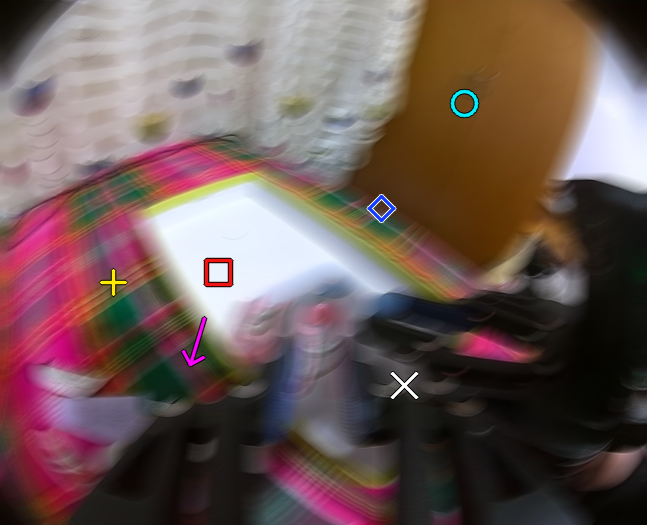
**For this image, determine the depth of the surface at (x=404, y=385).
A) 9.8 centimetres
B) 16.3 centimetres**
B

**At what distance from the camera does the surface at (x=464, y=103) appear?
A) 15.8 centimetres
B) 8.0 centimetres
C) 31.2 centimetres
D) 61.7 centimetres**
D

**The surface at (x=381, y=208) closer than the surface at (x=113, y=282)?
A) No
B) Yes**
A

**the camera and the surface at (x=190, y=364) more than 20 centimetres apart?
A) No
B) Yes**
A

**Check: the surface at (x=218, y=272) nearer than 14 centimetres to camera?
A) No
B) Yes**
A

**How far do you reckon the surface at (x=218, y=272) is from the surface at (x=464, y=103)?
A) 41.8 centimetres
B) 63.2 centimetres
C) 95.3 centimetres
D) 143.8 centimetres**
C

